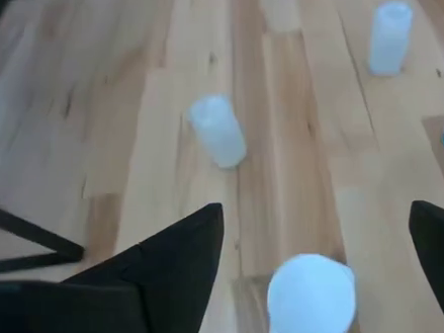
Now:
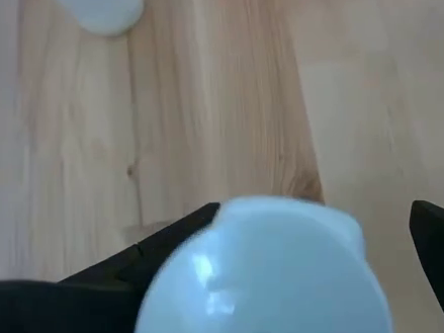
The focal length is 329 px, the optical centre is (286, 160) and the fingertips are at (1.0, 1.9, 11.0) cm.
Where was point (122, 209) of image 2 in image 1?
[230, 267]
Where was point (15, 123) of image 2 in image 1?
[171, 212]
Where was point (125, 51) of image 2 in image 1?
[235, 177]
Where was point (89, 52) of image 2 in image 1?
[214, 176]
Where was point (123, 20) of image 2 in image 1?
[236, 160]
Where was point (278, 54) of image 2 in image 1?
[323, 180]
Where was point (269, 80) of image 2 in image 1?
[317, 195]
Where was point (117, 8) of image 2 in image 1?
[234, 154]
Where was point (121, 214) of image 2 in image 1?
[229, 271]
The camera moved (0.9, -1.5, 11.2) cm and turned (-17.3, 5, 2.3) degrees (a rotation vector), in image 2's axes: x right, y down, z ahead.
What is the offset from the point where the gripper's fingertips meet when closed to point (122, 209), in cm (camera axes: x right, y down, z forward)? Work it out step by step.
In image 1: (230, 267)
Lens distortion: small
With the camera's turn undone = (230, 267) rotated by (17.3, -5, -2.3) degrees = (206, 168)
Disparity in x = 206 - 122 = 84 px
Pixels from centre = 206 - 286 = -80 px
Depth = (focal length * move right - pixels from centre * move ahead) / disparity = (329 * 0.9 - (-80) * 11.2) / 84 = (296.1 - (-896)) / 84 = 1192.1 / 84 = 14.2 cm
Right of the camera = (x - centre x) * depth / focal length = (122 - 286) * 14.2 / 329 = -7.1 cm
Down from the camera = (y - centre y) * depth / focal length = (209 - 160) * 14.2 / 329 = 2.1 cm
From the fingertips = (right, down, depth) - fingertips = (-7.1, 2.1, 14.2) - (1.0, 1.9, 11.0) = (-8.1, 0.2, 3.2) cm
Would closing now pinch that exact spot? no
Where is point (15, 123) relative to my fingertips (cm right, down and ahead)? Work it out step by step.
In image 1: (171, 212)
Lens distortion: small
With the camera's turn undone = (171, 212) rotated by (17.3, -5, -2.3) degrees = (138, 117)
Disparity in x = 138 - 15 = 123 px
Pixels from centre = 138 - 286 = -148 px
Depth = (focal length * move right - pixels from centre * move ahead) / disparity = (329 * 0.9 - (-148) * 11.2) / 123 = (296.1 - (-1657.6)) / 123 = 1953.7 / 123 = 15.9 cm
Right of the camera: about -13.3 cm
Down from the camera: about -1.8 cm
From the fingertips = (right, down, depth) - fingertips = (-13.3, -1.8, 15.9) - (1.0, 1.9, 11.0) = (-14.3, -3.7, 4.9) cm
Would closing now pinch that exact spot? no
